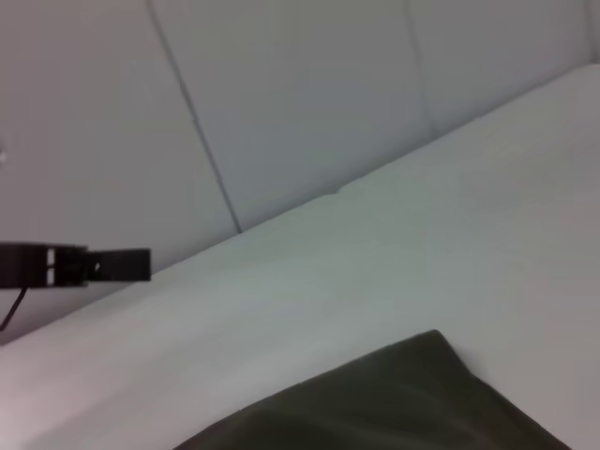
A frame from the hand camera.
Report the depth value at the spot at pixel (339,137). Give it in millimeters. Its depth is about 907 mm.
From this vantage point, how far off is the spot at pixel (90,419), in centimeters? I'd estimate 50.1 cm.
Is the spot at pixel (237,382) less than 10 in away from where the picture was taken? No
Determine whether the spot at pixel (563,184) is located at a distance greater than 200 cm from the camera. No
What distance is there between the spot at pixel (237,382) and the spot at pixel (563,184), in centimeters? 42.4 cm
